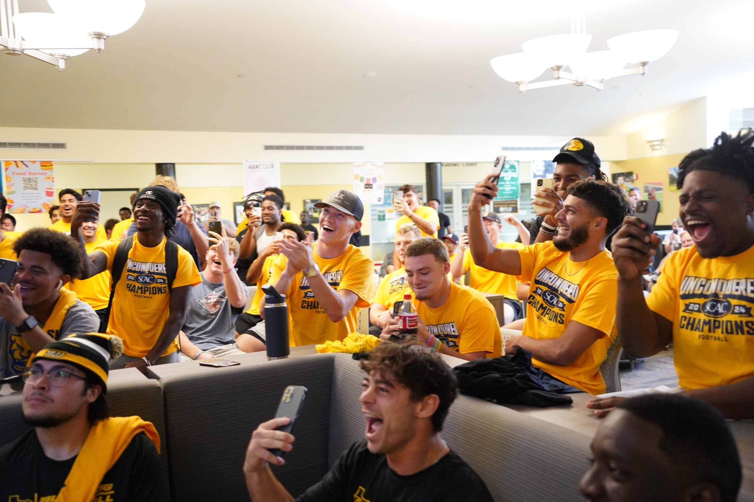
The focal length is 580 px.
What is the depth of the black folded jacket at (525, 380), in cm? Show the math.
Opposite edges: (457, 377), (582, 390)
Physical size ~ 39.1 cm
Size in the image = sqrt((582 - 457)**2 + (390 - 377)**2) = 126 px
Distance = focal length * physical size / size in the image = 580 * 39.1 / 126 = 180.0 cm
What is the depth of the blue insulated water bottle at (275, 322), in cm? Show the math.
Opposite edges: (272, 285), (277, 359)
Physical size ~ 31.0 cm
Size in the image = sqrt((277 - 272)**2 + (359 - 285)**2) = 74 px
Distance = focal length * physical size / size in the image = 580 * 31.0 / 74 = 243.0 cm
